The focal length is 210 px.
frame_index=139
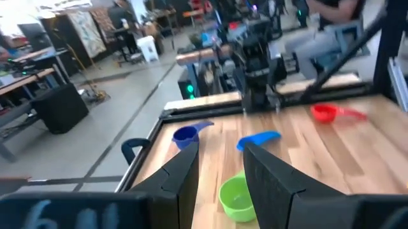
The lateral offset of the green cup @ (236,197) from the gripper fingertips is 2.1 in to the right.
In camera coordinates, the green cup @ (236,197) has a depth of 17.0 in.
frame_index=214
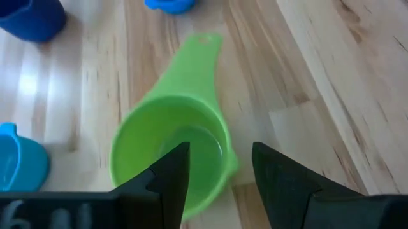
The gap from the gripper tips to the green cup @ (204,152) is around 2.4 in.
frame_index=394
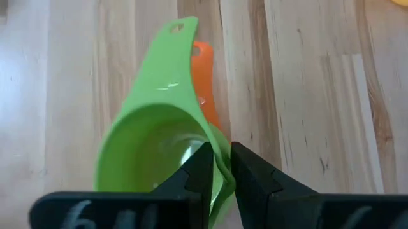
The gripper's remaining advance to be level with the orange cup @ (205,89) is 3.7 in.
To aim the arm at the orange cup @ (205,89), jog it 0.4 in to the left and 0.5 in up.
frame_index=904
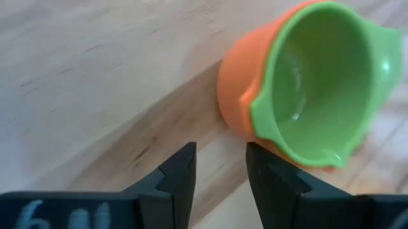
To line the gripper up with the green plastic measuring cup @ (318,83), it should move 2.6 in to the right and 1.2 in up.
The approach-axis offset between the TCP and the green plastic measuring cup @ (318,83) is 1.5 in.
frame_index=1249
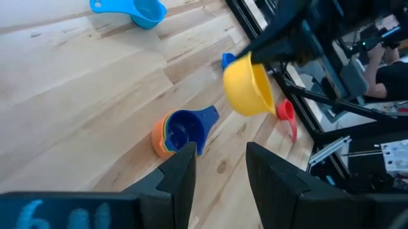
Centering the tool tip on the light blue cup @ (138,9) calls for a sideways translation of 5.5 in to the left.
